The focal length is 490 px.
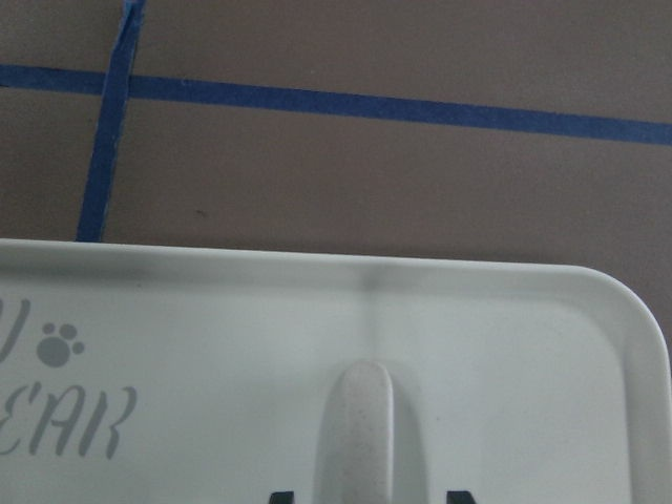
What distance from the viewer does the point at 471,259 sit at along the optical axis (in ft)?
0.618

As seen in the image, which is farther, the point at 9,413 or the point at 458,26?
the point at 458,26

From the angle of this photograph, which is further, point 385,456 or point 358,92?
point 358,92

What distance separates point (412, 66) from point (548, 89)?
58 millimetres

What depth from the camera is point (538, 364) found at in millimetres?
179

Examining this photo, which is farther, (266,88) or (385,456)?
(266,88)

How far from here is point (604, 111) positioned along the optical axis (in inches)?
8.02

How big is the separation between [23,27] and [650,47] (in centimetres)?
26.6

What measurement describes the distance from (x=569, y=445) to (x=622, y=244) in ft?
0.263

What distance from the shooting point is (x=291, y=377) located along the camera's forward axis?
0.175m

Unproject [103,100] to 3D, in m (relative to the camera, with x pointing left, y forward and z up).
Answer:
(0.093, 0.195, 0.062)

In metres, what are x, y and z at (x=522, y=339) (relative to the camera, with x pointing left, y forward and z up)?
(-0.069, 0.181, -0.031)

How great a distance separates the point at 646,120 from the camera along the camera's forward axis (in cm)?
20.4

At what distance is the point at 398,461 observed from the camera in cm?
17.0

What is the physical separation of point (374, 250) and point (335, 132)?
0.051 meters

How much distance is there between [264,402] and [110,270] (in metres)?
0.072

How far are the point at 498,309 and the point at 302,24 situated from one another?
14.1 cm

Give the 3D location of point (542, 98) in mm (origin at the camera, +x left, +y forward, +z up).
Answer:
(-86, 204, 65)

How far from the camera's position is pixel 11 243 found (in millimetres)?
167

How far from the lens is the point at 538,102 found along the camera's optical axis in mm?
203

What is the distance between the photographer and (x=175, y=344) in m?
0.175
